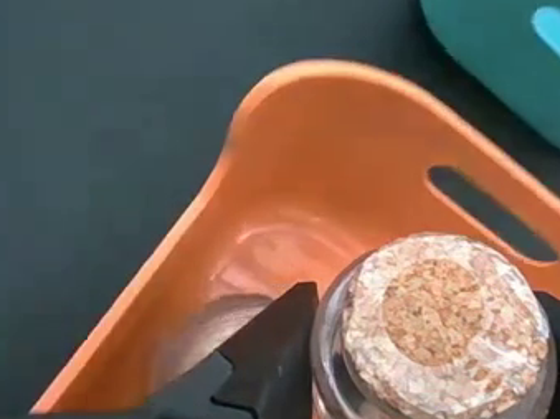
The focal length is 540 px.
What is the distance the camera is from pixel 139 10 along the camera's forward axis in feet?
0.656

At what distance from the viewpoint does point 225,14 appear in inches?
8.17

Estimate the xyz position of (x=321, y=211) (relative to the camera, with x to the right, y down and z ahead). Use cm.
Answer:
(1.5, 0.1, 18.6)

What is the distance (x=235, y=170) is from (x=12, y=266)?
79mm

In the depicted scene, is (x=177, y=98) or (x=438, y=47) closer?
(x=177, y=98)

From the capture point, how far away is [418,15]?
229 mm

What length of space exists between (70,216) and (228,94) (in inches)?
2.63

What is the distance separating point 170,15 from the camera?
202 mm

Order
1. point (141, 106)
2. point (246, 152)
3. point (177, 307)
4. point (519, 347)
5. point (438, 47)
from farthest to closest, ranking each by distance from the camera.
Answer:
point (438, 47) > point (141, 106) > point (177, 307) > point (246, 152) > point (519, 347)

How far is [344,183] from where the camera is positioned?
0.166m

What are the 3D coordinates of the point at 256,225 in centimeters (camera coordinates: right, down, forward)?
(-0.7, 0.5, 18.6)

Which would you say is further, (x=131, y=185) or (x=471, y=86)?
(x=471, y=86)

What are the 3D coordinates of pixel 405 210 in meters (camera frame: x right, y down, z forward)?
(0.039, 0.000, 0.163)

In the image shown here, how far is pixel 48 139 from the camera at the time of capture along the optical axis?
18.3 cm

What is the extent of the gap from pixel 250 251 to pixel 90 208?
0.168 feet

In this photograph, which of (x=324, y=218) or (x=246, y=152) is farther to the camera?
(x=324, y=218)

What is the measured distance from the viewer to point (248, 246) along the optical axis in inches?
7.32

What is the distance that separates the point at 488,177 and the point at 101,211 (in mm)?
120

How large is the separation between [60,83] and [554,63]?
169 millimetres

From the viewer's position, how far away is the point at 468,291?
2.98 inches

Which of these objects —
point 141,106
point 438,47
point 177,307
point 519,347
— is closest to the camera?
point 519,347

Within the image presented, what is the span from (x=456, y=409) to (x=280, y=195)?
0.391ft

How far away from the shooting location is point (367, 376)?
0.071 meters
